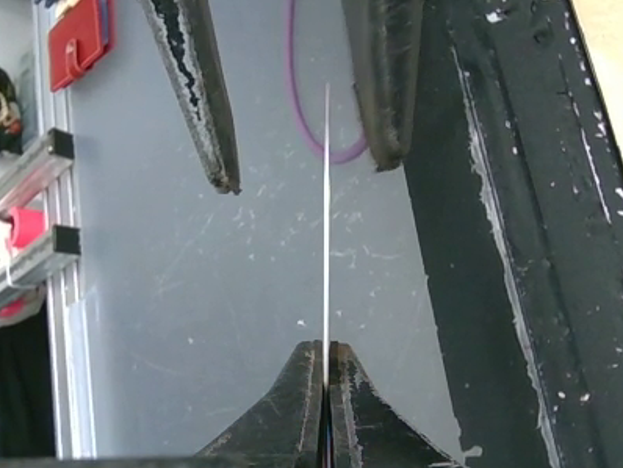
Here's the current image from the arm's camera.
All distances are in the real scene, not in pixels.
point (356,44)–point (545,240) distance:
22.4 cm
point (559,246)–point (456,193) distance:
6.4 cm
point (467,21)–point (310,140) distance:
12.6 cm
